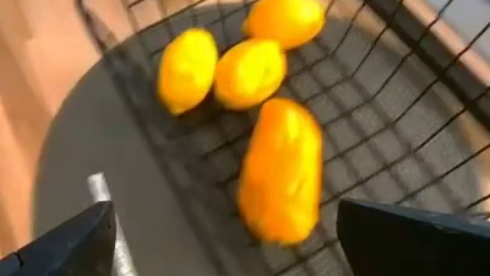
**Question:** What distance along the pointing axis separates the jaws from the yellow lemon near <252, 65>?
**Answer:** 0.232 metres

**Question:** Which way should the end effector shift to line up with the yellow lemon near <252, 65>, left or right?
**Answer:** Right

